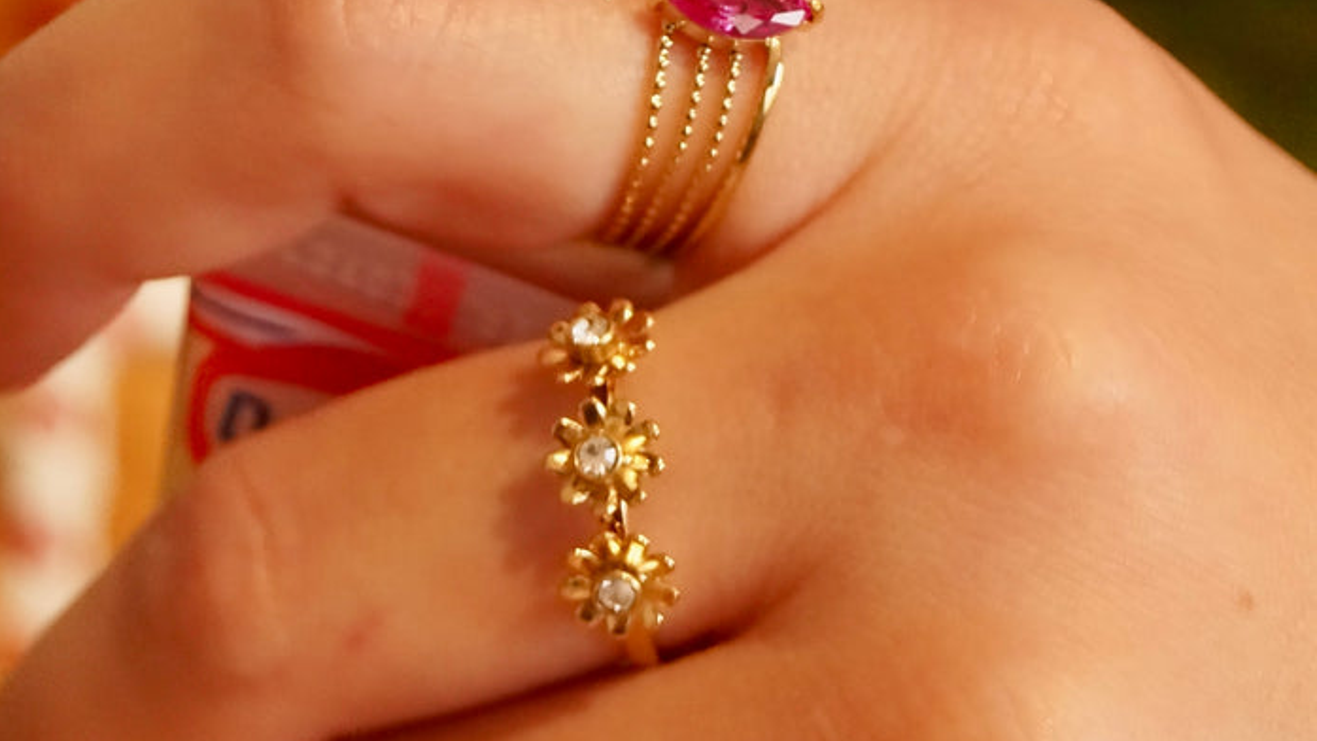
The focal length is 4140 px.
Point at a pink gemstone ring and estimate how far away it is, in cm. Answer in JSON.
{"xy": [705, 78], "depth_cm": 23.5}
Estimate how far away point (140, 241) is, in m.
0.241
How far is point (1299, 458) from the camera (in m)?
0.236
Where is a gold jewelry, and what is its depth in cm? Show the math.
Position in the image: (609, 475)
Endpoints: (590, 303), (639, 664)
Size in pixels = √((639 − 590)² + (664 − 303)²) = 364 px
Actual size ≈ 2.1 cm
Distance = focal length × actual size ÷ size in pixels = 4140 × 2.1 ÷ 364 = 23.9 cm
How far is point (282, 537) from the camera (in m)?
0.243
